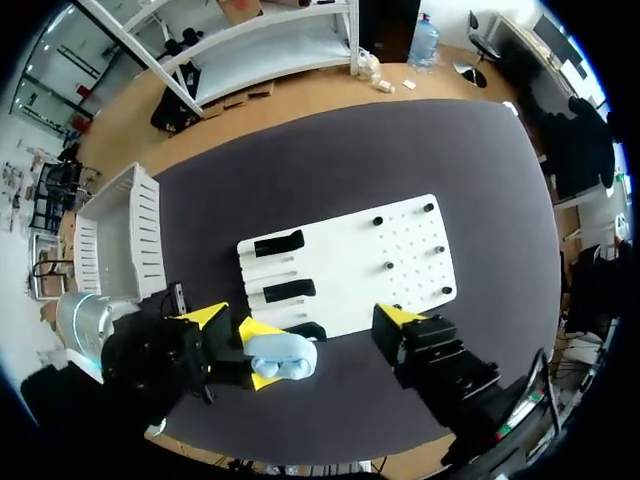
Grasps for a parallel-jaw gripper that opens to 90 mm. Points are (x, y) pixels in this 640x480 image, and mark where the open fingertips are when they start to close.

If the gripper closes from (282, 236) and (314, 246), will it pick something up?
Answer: No

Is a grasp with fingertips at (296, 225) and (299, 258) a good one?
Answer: Yes

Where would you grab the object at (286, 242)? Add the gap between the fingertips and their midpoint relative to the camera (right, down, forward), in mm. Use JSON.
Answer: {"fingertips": [[279, 230], [286, 261]], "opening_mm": 42, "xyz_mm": [-33, 16, 280]}

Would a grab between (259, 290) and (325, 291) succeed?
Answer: Yes

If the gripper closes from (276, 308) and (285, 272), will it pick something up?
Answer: Yes

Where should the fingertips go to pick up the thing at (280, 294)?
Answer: [[288, 273], [295, 304]]

